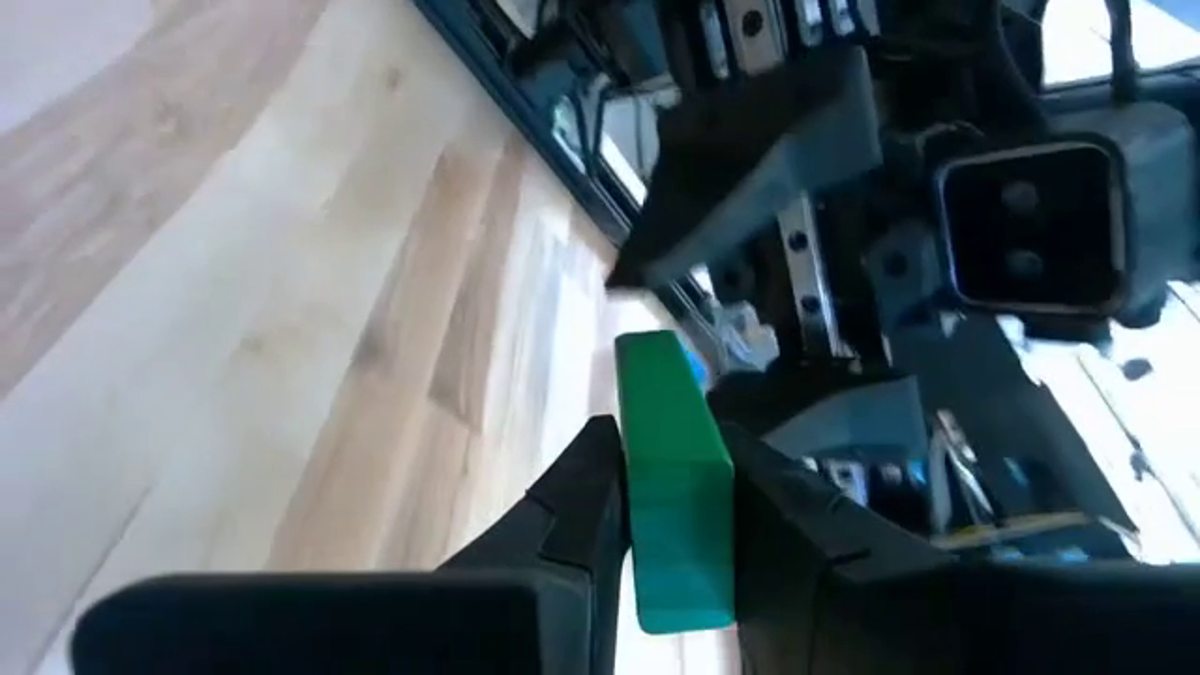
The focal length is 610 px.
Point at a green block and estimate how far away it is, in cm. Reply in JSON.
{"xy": [681, 467], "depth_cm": 8.7}
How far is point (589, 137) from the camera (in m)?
0.546
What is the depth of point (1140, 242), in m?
0.148
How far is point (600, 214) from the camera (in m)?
0.573
